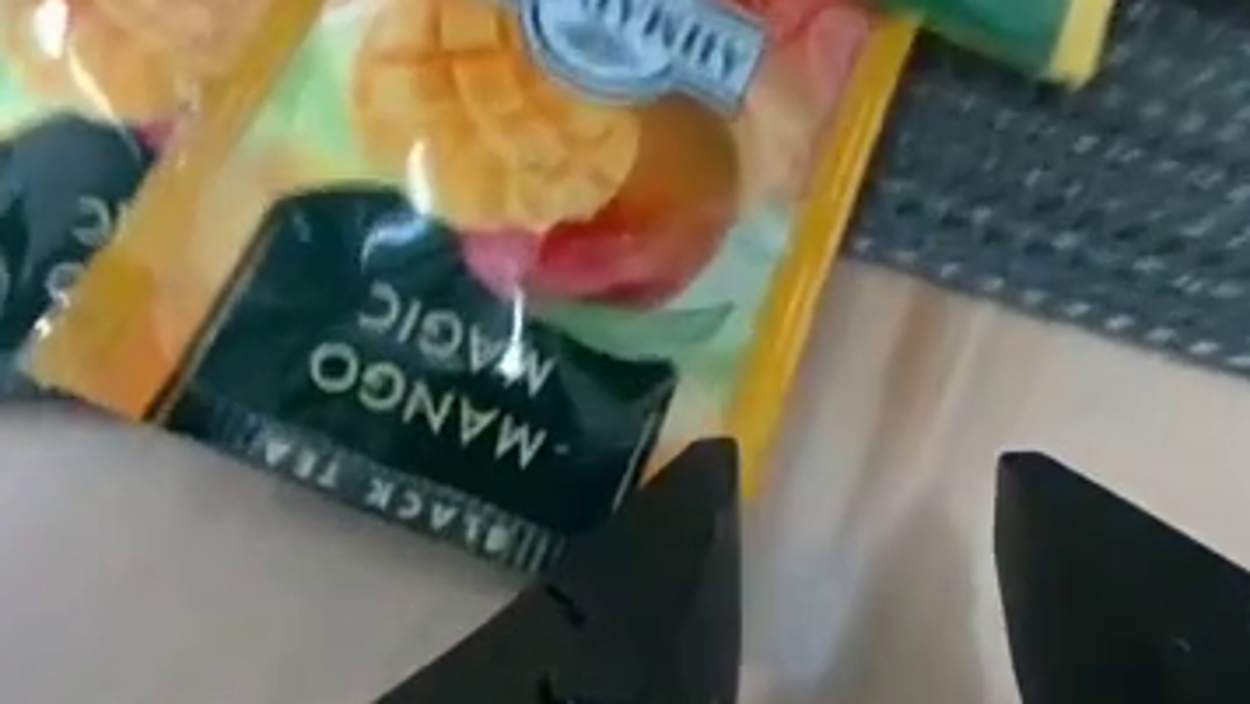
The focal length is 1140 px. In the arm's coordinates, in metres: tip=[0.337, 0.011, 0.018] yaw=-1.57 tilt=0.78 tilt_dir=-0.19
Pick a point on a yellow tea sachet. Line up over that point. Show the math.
Yellow tea sachet: pixel (456, 281)
Spot straight below the gripper: (860, 518)
Gap right in the image ≈ -0.042 m
Gap up in the image ≈ 0.019 m
Image right, in the arm's axes = (cos(yaw), sin(yaw)) = (cos(-1.57), sin(-1.57)) = (0.001, -1.000)
Image up, in the arm's axes = (-sin(yaw), cos(yaw)) = (1.000, 0.001)
Move = gap right × image right + gap up × image up = -0.042 × (0.001, -1.000) + 0.019 × (1.000, 0.001) = (0.019, 0.042) m
New position = tip + move = (0.337, 0.011) + (0.019, 0.042) = (0.356, 0.053) m
Length of the move = √(0.019² + 0.042²) = 0.046 m
Lined up to begin with (within 0.02 m)? 0.046 ≥ 0.02, so no
